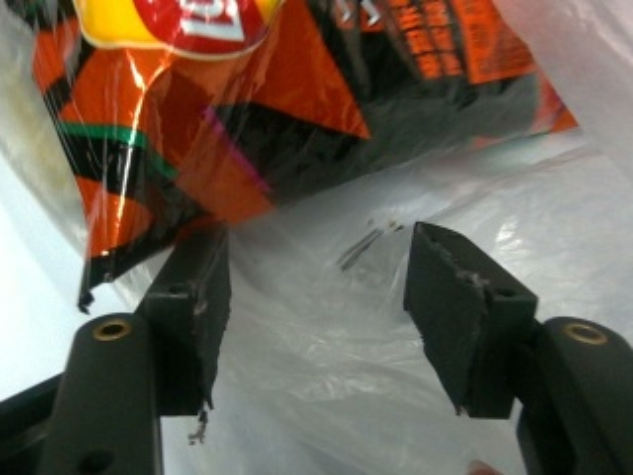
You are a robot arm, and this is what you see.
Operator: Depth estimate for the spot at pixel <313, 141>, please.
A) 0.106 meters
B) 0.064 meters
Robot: A
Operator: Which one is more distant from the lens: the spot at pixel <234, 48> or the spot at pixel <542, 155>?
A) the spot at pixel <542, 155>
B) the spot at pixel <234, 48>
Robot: A
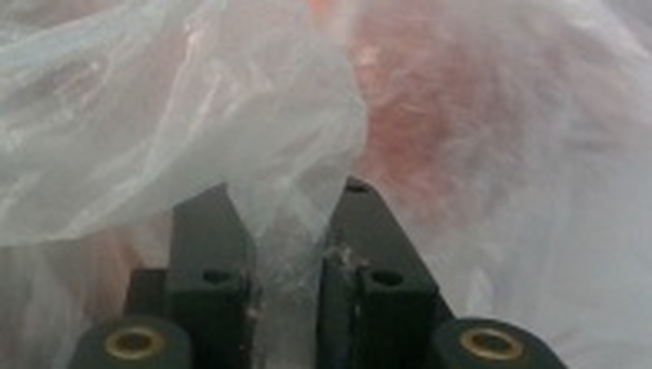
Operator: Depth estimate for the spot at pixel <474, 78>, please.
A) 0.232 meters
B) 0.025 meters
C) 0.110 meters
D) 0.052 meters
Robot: A
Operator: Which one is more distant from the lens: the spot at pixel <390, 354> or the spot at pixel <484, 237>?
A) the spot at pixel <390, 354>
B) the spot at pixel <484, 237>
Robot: B
